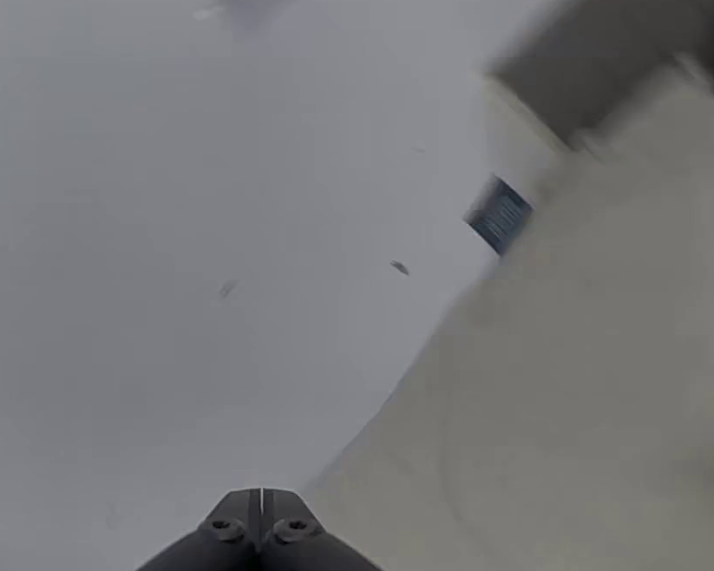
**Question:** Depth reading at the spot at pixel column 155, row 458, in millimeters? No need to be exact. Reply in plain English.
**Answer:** Its depth is about 1091 mm.

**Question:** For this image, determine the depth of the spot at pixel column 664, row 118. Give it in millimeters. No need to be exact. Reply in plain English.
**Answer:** Somewhere near 892 mm.

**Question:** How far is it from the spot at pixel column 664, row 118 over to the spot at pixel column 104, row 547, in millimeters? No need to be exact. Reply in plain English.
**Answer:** ~1666 mm

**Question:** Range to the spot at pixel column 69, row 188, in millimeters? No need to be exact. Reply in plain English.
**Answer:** I'd estimate 1082 mm.

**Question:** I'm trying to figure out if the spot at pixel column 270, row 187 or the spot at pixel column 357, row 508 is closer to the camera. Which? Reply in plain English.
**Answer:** The spot at pixel column 357, row 508, it seems.

